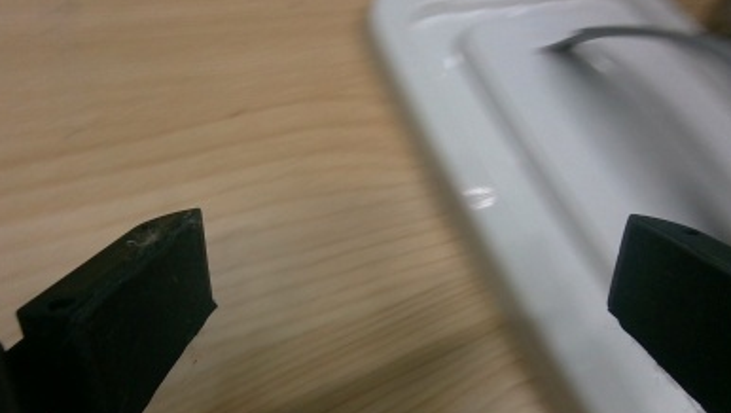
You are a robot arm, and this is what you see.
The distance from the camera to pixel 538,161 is 16.4 cm.
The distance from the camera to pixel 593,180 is 16.4 cm.
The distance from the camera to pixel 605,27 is 21.8 cm.
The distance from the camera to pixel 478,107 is 17.4 cm.
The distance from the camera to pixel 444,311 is 12.8 cm.
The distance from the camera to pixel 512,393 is 11.9 cm.
